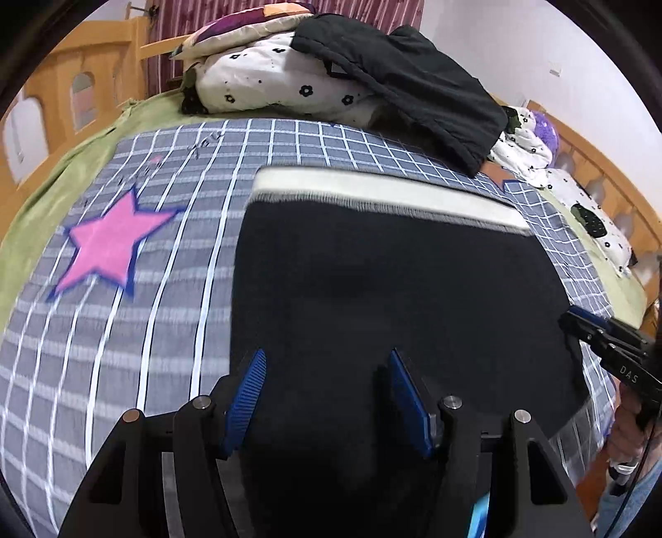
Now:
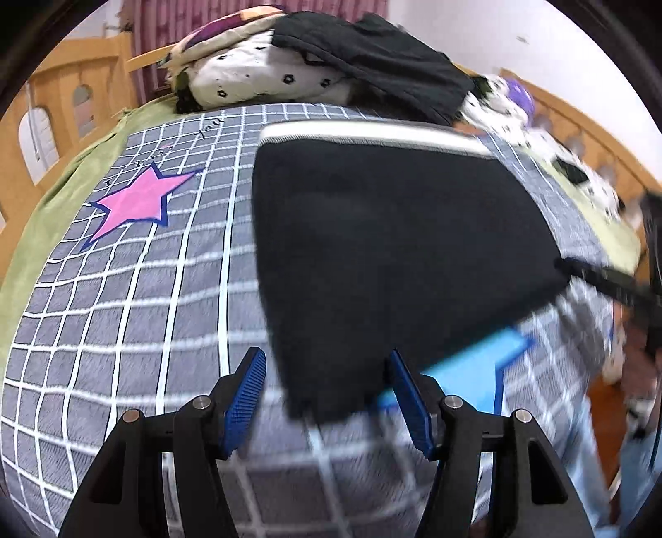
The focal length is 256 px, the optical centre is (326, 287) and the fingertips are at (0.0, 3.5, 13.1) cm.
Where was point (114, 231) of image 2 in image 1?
[78, 286]
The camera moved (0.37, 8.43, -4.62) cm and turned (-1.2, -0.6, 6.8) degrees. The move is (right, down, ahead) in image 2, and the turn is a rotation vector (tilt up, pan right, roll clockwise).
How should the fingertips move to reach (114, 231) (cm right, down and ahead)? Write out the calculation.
In image 1: (78, 286)
Lens distortion: too large to triangulate
Depth ≈ 20.1 cm
Right of the camera ≈ -23.1 cm
Down from the camera ≈ -6.1 cm
Offset = (right, down, depth) − fingertips = (-23.1, -6.1, 20.1) − (0.0, 3.5, 13.1) = (-23.1, -9.6, 7.0) cm
Between the fingers? no
